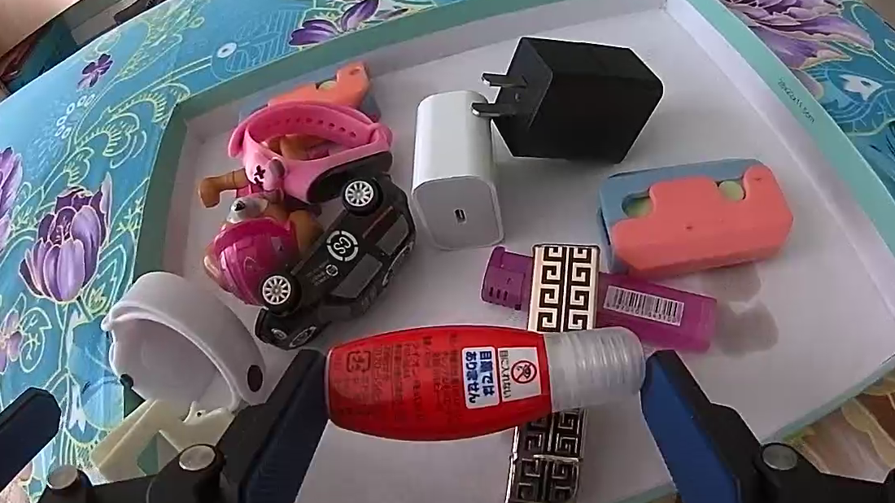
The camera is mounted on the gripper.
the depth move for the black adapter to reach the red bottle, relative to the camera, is closer
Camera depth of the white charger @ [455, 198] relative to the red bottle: farther.
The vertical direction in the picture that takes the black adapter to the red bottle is down.
